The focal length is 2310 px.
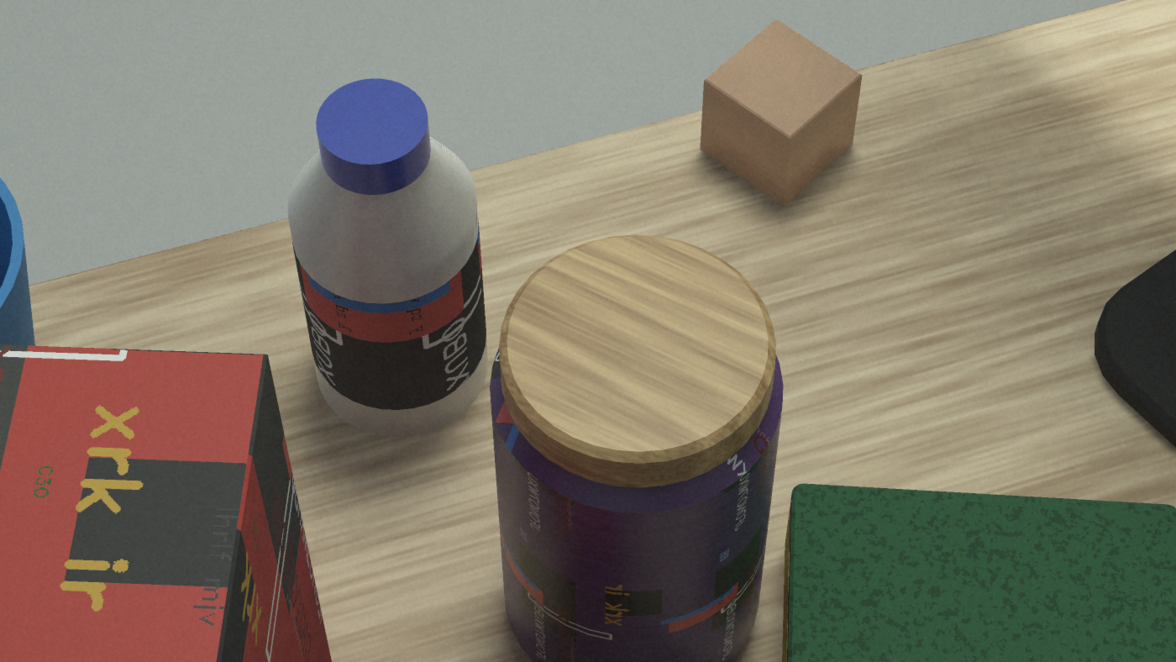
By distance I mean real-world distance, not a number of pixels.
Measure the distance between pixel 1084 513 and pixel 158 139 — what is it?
1.137 m

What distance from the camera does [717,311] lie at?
1.856 ft

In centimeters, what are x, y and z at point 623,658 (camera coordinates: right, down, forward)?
(1.0, 8.8, 62.0)

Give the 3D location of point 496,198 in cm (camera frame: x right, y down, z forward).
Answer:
(-3.0, -4.3, 75.2)

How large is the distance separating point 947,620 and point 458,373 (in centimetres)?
16.2

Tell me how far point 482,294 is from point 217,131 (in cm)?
103.3

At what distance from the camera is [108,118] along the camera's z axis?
168.6 cm

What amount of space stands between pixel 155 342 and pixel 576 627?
18.6cm

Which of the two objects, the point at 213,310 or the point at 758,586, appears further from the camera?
the point at 213,310

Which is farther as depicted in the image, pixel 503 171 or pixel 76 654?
pixel 503 171

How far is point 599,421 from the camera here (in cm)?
54.8

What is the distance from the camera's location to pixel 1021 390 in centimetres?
70.9

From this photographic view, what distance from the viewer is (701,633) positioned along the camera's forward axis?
61.8 cm

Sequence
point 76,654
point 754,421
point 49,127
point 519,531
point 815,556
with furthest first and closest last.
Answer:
point 49,127 > point 815,556 > point 519,531 > point 754,421 > point 76,654

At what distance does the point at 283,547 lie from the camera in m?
0.549

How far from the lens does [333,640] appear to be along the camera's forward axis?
2.169 feet

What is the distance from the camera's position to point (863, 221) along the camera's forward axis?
74.6cm
